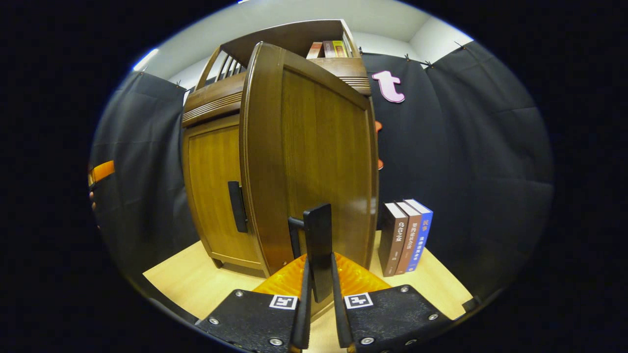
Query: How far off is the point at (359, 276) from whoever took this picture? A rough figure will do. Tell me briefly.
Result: Looks like 0.09 m.
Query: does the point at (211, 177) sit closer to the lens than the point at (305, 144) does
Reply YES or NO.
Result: NO.
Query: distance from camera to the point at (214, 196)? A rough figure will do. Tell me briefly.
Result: Around 0.41 m.
